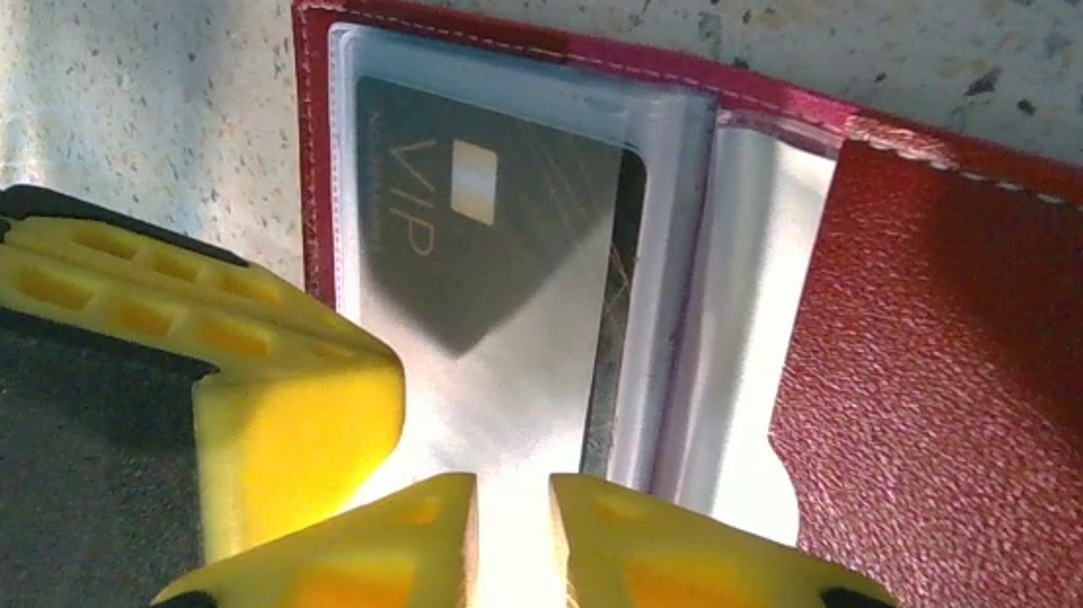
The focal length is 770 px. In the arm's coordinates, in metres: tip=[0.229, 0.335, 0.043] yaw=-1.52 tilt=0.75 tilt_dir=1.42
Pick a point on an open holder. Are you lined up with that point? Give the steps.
Open holder: pixel (966, 337)
Spot straight below the gripper: (610, 438)
Error right in the image ≈ 0.038 m
Error up in the image ≈ 0.027 m
Image right, in the arm's axes = (cos(yaw), sin(yaw)) = (cos(-1.52), sin(-1.52)) = (0.051, -0.999)
Image up, in the arm's axes = (-sin(yaw), cos(yaw)) = (0.999, 0.051)
Move = error right × image right + error up × image up = 0.038 × (0.051, -0.999) + 0.027 × (0.999, 0.051) = (0.029, -0.037) m
Target = tip + move = (0.229, 0.335) + (0.029, -0.037) = (0.258, 0.298) m
Length of the move = √(0.029² + (-0.037)²) = 0.047 m
Lined up (within 0.02 m)? 0.047 ≥ 0.02, so no
